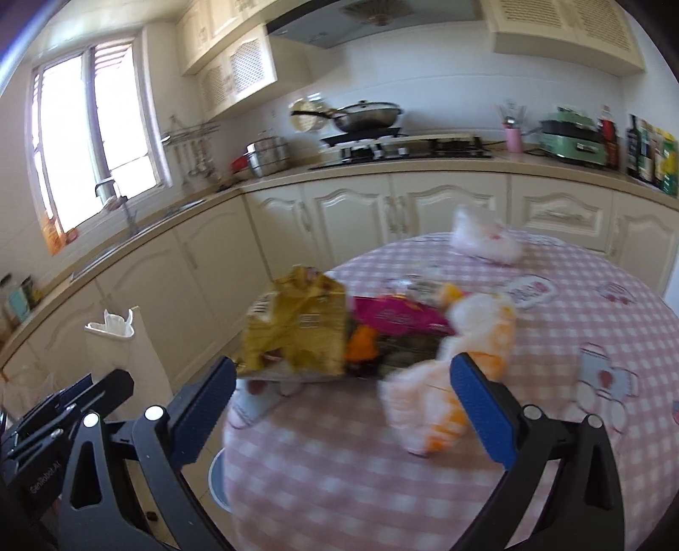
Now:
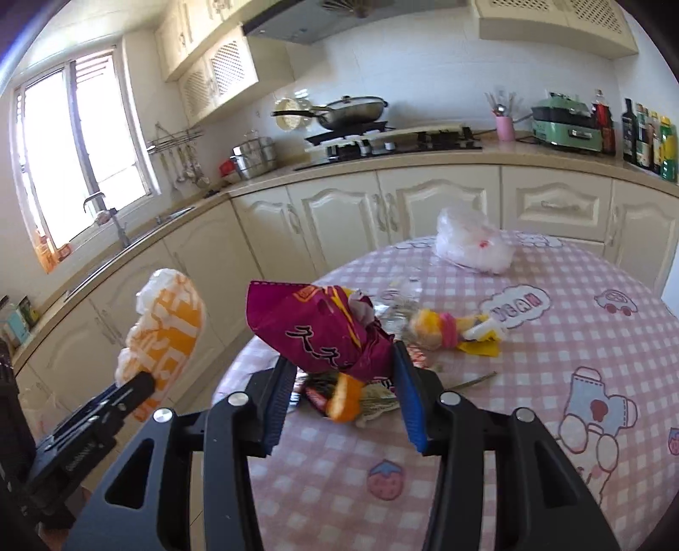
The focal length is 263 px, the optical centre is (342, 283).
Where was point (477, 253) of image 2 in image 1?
[491, 244]
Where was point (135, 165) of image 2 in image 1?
[148, 156]
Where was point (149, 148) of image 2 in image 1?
[163, 140]
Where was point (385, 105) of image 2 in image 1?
[399, 112]
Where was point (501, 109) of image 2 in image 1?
[511, 121]
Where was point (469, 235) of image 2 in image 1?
[484, 229]
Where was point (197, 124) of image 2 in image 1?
[212, 119]
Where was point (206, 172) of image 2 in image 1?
[219, 167]
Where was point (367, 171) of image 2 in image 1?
[380, 173]
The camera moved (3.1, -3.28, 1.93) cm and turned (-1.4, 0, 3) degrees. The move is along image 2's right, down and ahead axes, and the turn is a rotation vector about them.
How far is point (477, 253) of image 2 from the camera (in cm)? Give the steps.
Match in image 1: (491, 244)
Lens distortion: too large to triangulate
Estimated depth ≈ 28.4 cm
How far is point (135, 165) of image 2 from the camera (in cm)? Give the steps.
Match in image 1: (148, 156)
Lens distortion: too large to triangulate
Estimated depth ≈ 124.0 cm
